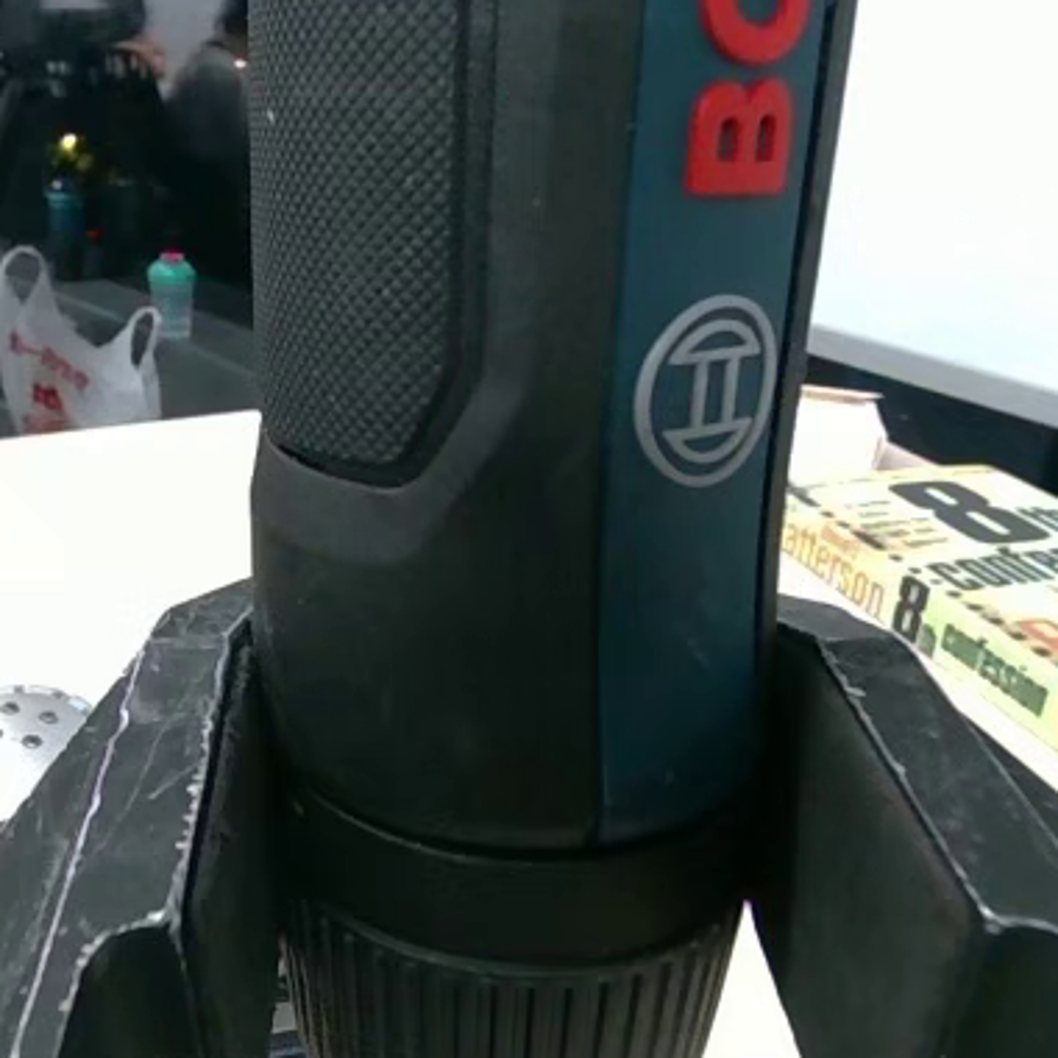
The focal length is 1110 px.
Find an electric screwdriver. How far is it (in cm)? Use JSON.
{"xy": [552, 54], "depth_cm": 5.7}
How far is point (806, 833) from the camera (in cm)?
7.4
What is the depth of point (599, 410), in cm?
6.1
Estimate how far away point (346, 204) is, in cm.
6.3
